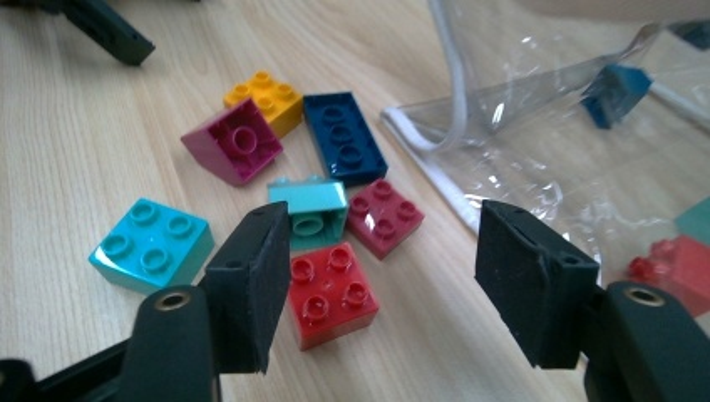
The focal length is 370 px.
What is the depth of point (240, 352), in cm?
6.9
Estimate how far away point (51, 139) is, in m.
0.186
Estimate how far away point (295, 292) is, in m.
0.139
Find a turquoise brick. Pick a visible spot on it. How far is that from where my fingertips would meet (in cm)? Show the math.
Where the fingertips would meet: pixel (383, 222), depth ≈ 11.2 cm
Turquoise brick: pixel (149, 257), depth ≈ 13.6 cm
Forward = object depth − fingertip depth = 13.6 − 11.2 = 2.4 cm
Right of the fingertips ≈ -8.6 cm
Down from the fingertips ≈ 1.5 cm
Total distance = √(forward² + right² + down²) = √(2.4² + (-8.6)² + 1.5²) = 9.1 cm
